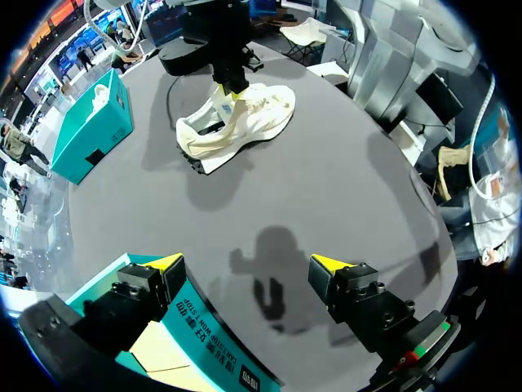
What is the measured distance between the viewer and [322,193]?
1.058 feet

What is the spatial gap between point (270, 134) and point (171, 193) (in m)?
0.244

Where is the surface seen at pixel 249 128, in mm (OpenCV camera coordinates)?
(-12, -127, 307)

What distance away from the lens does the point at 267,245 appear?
29.6 cm

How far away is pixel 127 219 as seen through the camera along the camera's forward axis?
316mm

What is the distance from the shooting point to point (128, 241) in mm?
299

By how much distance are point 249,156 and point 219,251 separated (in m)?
0.196

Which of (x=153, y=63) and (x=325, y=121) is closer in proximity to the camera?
(x=325, y=121)

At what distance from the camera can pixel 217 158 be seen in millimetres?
334

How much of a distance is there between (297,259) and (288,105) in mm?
314

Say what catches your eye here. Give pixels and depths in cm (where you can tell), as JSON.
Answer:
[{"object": "teal box", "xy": [90, 126]}, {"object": "sneaker", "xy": [240, 123], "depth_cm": 28.9}]

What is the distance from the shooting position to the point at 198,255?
0.955 feet

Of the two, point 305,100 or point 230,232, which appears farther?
point 305,100

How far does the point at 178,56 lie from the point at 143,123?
39.3 cm

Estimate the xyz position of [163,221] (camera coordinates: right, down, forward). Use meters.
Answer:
(-0.187, 0.051, 0.314)

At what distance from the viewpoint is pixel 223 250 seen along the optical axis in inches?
11.56

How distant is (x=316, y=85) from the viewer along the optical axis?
0.433 metres

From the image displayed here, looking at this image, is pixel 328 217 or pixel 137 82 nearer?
pixel 328 217
